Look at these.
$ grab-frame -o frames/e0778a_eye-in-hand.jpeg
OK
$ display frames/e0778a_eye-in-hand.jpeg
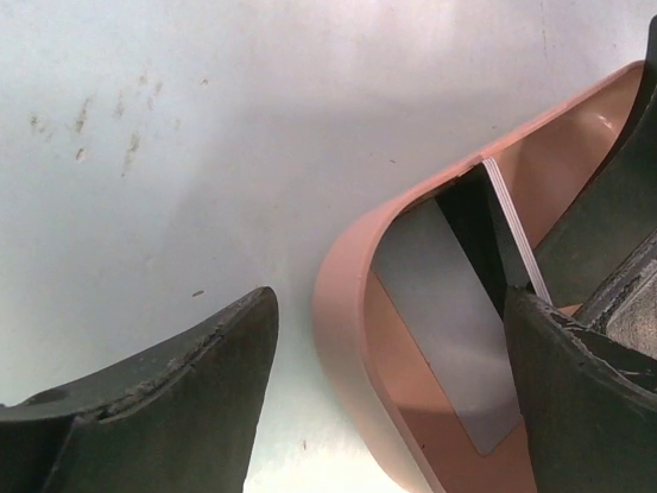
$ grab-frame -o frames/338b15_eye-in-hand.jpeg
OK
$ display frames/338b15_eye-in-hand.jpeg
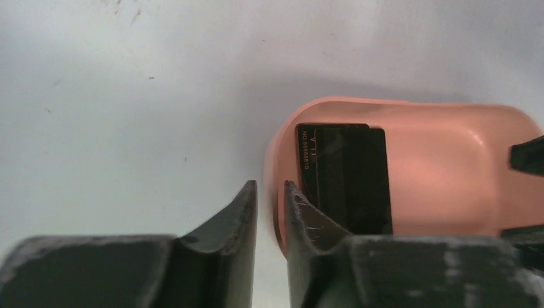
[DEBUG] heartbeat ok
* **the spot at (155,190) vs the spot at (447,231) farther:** spot at (447,231)
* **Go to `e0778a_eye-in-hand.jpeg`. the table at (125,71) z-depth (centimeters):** 14.6
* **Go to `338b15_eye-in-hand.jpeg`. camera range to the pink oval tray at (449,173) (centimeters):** 20.9
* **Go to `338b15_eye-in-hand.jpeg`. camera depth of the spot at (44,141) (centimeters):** 15.7
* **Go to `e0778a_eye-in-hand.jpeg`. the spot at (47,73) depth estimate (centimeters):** 13.9
